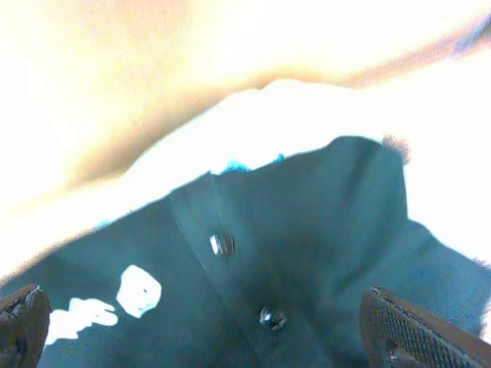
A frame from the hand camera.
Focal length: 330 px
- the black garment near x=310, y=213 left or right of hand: right
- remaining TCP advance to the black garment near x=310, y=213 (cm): 7.6
